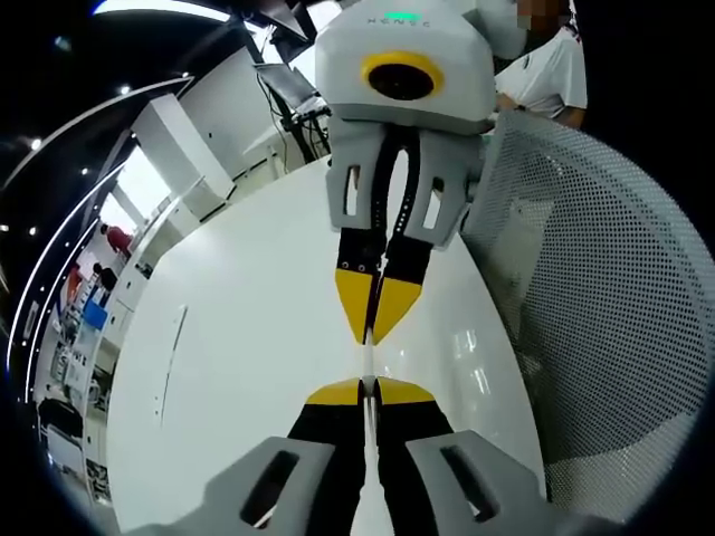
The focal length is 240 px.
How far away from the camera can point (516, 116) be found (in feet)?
0.520

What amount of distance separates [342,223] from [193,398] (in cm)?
38.5

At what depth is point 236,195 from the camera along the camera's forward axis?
11.028 feet

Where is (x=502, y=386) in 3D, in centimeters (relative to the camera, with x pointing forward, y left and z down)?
(16.3, -12.0, 10.4)

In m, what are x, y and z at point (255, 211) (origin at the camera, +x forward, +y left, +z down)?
(0.603, 0.308, -0.160)

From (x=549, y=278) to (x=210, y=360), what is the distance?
467mm

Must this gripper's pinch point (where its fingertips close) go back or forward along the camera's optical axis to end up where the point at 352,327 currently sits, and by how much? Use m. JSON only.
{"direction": "forward", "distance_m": 0.020}

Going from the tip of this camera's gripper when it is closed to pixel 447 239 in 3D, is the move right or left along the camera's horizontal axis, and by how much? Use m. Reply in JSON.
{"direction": "right", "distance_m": 0.047}

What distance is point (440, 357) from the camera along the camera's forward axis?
0.205 meters

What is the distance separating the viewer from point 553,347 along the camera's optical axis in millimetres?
156

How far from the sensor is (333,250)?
360 mm

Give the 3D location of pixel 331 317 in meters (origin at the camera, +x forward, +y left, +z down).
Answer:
(0.282, 0.041, 0.060)

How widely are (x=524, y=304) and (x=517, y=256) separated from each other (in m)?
0.049

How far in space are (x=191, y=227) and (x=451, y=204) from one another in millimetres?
3154

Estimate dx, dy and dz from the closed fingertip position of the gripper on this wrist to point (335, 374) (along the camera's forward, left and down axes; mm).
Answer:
(108, 28, 62)

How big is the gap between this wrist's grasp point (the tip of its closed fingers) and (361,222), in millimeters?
75

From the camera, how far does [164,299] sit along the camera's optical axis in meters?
0.536

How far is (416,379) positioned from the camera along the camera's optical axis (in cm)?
20.0

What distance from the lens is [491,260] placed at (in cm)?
24.5

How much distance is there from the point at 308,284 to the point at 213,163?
427.6 centimetres

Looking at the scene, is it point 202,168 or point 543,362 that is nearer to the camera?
point 543,362

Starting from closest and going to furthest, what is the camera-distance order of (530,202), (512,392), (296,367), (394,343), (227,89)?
(512,392)
(530,202)
(394,343)
(296,367)
(227,89)

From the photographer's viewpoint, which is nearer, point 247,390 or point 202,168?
point 247,390

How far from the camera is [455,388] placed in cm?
18.1

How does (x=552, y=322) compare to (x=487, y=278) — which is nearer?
(x=552, y=322)

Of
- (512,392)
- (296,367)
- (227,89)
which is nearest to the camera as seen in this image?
(512,392)

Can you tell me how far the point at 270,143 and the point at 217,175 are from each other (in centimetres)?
223.0
